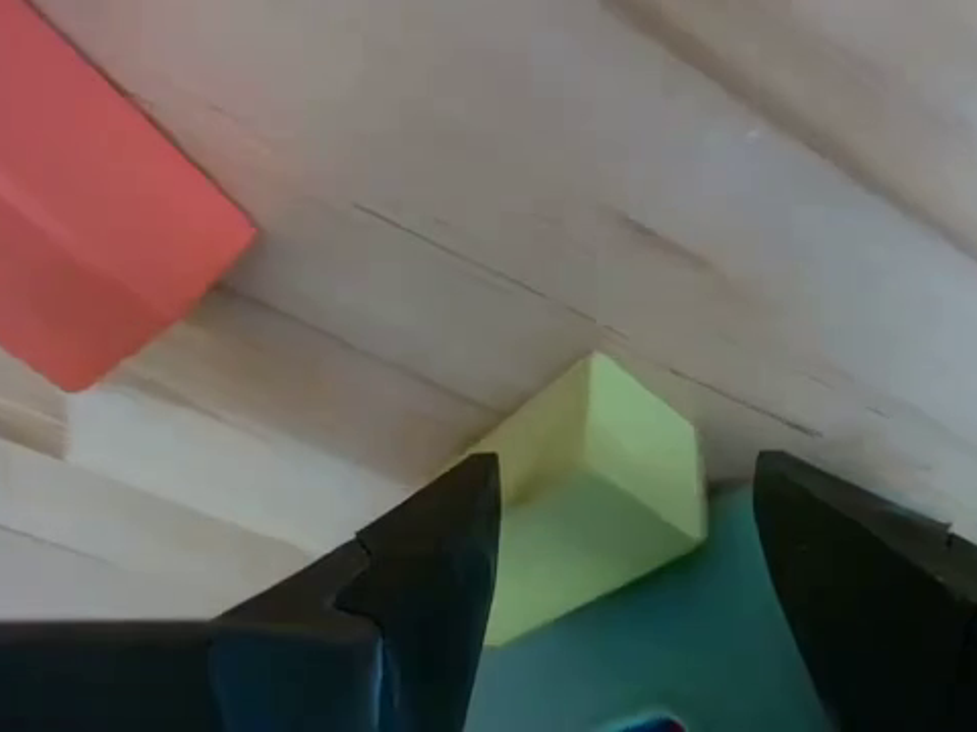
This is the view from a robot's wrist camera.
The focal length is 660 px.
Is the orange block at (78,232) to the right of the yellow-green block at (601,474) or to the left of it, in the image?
left
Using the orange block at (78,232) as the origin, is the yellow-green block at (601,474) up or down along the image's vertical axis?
down
